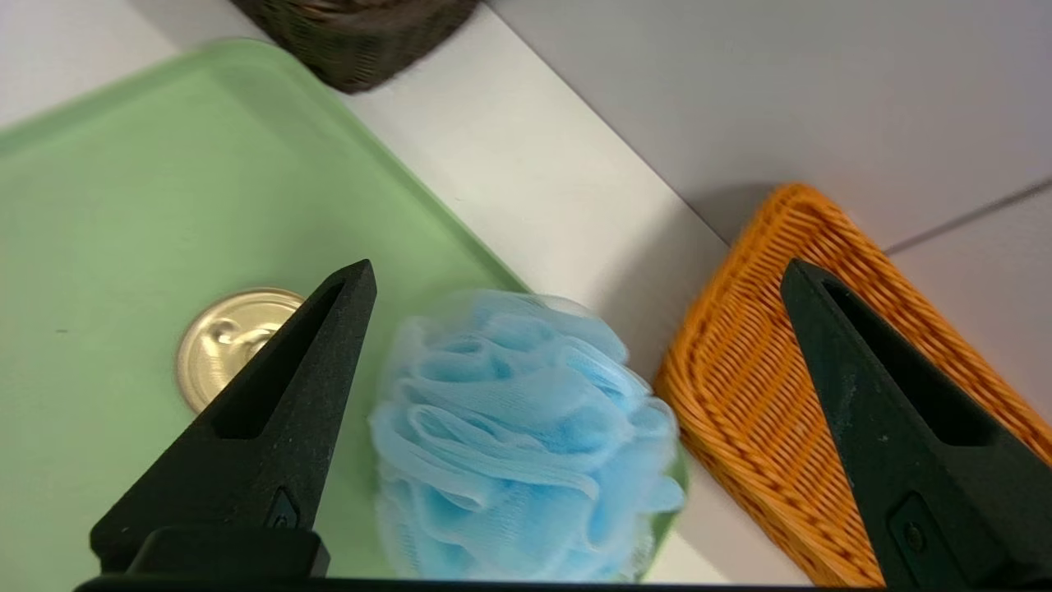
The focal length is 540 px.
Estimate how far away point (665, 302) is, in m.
0.374
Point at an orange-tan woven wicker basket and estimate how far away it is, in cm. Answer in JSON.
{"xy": [735, 389], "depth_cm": 35.7}
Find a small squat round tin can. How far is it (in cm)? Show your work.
Pixel: (232, 330)
Endpoints: (179, 386), (269, 288)
Size in pixels = sqrt((269 - 179)^2 + (386 - 288)^2) = 133 px
True size ≈ 5.3 cm
Depth = focal length * true size / size in pixels = 540 * 5.3 / 133 = 21.5 cm
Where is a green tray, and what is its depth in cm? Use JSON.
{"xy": [206, 186], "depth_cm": 28.0}
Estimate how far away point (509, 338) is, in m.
0.210
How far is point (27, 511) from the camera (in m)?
0.211
